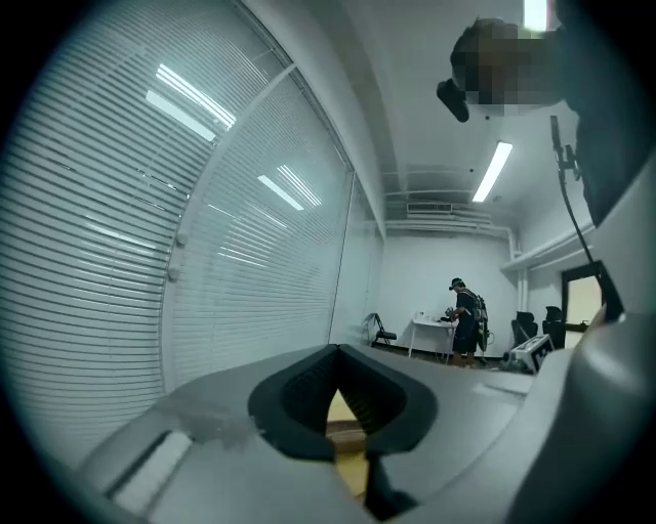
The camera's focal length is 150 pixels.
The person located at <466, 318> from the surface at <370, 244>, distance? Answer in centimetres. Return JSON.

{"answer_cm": 199}

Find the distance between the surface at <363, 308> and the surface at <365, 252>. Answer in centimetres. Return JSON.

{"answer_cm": 82}

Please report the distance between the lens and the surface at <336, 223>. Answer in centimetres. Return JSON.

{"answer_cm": 130}

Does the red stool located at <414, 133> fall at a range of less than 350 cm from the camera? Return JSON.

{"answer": null}

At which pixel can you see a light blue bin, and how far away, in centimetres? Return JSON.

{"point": null, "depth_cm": null}

